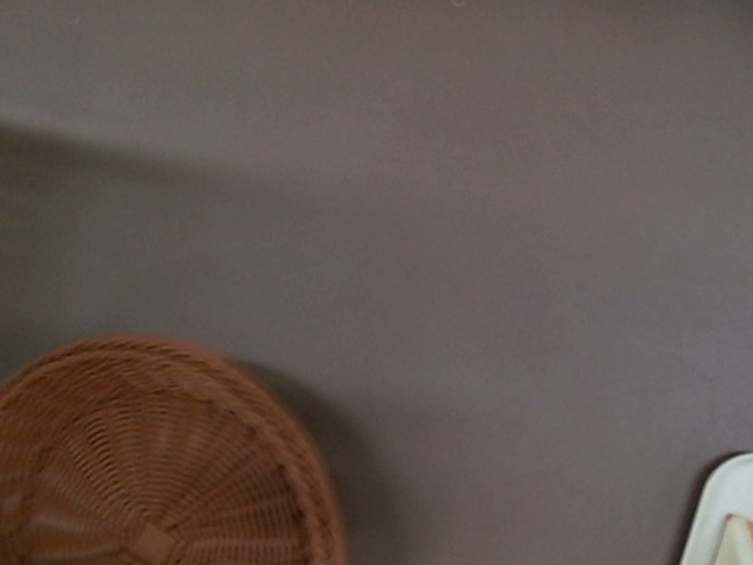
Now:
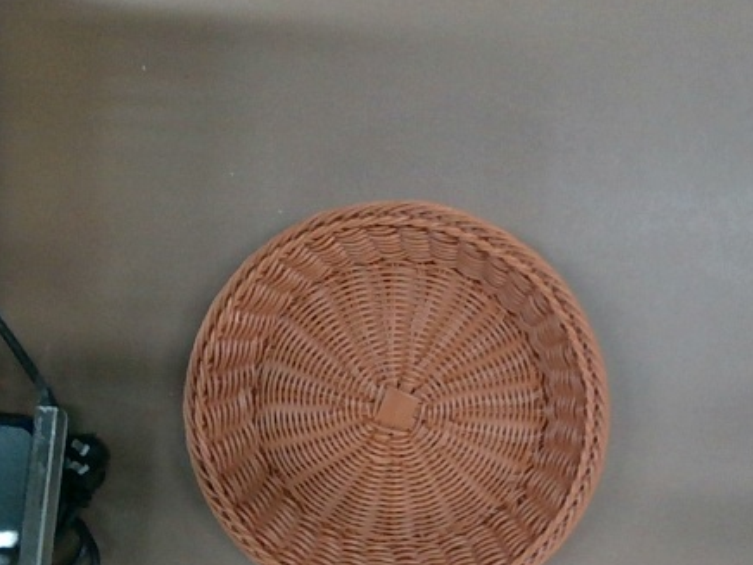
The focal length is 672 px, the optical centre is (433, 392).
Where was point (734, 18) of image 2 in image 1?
[550, 204]
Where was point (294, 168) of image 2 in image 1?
[106, 287]
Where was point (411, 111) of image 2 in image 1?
[223, 250]
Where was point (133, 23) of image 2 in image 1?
out of view
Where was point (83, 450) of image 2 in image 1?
out of view
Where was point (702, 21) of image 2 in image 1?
[516, 203]
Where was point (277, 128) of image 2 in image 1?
[98, 248]
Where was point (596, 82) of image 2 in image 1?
[404, 247]
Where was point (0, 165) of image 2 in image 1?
out of view
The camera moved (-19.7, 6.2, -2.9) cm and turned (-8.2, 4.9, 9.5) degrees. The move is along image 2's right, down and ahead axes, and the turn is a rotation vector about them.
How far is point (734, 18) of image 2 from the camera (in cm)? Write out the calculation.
Match in image 1: (550, 204)
Lens distortion: small
Without the rotation = (550, 204) rotated by (8.2, -4.9, -9.5) degrees = (454, 85)
Parallax in x = 454 - 734 = -280 px
Pixels from centre = 454 - 433 = 21 px
Depth = (focal length * move right - pixels from centre * move ahead) / parallax = (672 * (-19.7) - 21 * (-2.9)) / (-280) = (-13238.4 - (-60.9)) / (-280) = -13177.5 / (-280) = 47.1 cm
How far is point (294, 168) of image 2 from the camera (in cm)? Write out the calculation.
Match in image 1: (106, 287)
Lens distortion: small
Without the rotation = (106, 287) rotated by (8.2, -4.9, -9.5) degrees = (-1, 244)
Parallax in x = -1 - 294 = -295 px
Pixels from centre = -1 - 433 = -434 px
Depth = (focal length * move right - pixels from centre * move ahead) / parallax = (672 * (-19.7) - (-434) * (-2.9)) / (-295) = (-13238.4 - 1258.6) / (-295) = -14497 / (-295) = 49.1 cm
